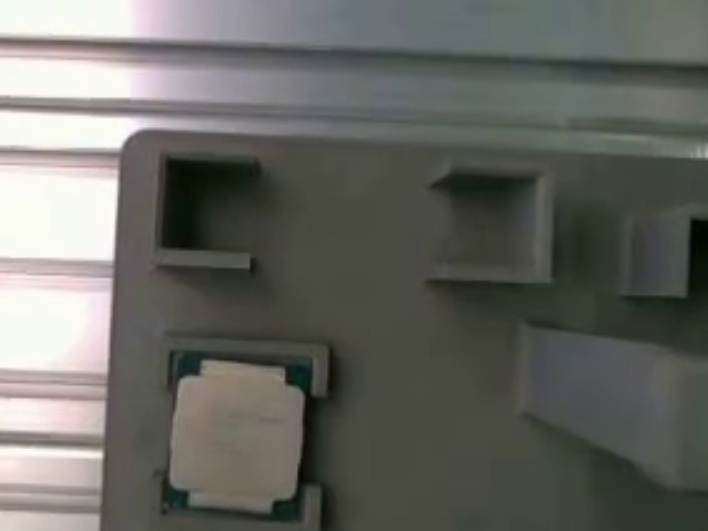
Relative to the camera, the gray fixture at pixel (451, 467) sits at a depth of 35.2 centimeters.
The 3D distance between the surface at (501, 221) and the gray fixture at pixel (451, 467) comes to 8.7 centimeters.
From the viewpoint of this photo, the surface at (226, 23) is 35.2 centimeters away.
